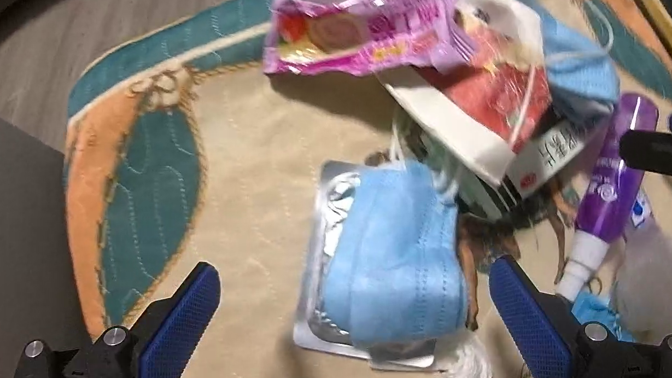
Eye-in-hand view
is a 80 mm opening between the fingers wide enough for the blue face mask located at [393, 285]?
yes
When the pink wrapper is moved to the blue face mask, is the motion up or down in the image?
down
